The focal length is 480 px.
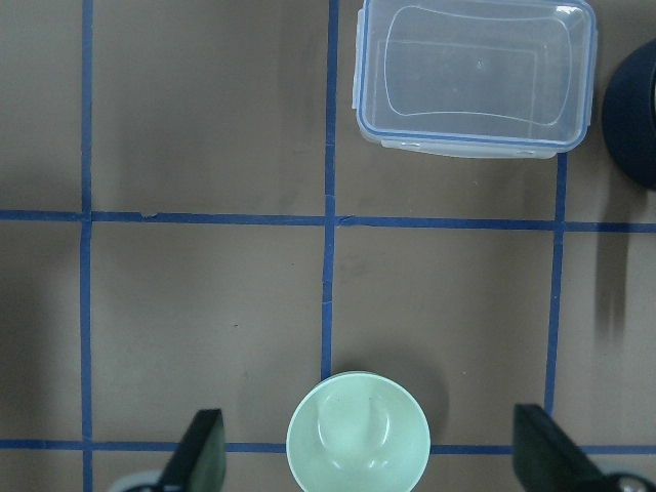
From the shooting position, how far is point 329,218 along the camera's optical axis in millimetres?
483

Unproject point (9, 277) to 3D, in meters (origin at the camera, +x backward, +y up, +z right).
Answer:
(-0.477, -0.031, -0.322)

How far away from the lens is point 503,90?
1.444 ft

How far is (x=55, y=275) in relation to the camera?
18.81 inches

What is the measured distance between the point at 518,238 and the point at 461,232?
2.31 inches

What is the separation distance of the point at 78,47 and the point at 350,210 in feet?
1.02

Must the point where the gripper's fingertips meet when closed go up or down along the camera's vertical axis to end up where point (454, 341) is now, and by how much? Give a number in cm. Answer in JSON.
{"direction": "down", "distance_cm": 4.2}

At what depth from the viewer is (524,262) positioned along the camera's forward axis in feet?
1.61

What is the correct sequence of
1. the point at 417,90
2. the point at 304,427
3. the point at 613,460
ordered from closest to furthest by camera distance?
the point at 417,90
the point at 304,427
the point at 613,460

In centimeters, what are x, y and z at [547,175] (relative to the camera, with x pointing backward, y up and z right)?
(-48.7, 7.2, 22.2)

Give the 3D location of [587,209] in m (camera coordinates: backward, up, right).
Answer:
(-0.490, 0.038, 0.265)

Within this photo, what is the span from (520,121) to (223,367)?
37.4 centimetres

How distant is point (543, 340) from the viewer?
1.629ft

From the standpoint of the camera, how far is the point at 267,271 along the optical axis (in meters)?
0.48

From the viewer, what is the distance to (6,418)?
486 mm

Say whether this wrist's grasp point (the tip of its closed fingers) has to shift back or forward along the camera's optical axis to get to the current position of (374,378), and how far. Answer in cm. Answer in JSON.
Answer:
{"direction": "forward", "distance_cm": 29.6}

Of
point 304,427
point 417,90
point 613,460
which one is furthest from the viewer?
point 613,460

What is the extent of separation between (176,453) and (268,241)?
1.209 ft

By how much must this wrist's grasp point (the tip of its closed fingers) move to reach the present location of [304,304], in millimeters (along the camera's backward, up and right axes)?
(-328, -3, -38)

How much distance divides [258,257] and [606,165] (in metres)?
0.37

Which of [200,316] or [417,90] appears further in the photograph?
[200,316]

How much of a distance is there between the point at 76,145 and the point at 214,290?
198 millimetres

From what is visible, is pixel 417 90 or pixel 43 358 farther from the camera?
pixel 43 358

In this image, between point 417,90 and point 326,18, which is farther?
point 326,18

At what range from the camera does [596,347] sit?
49.8 cm

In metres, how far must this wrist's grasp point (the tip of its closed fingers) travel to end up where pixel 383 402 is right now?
0.34

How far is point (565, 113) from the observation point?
1.391 feet
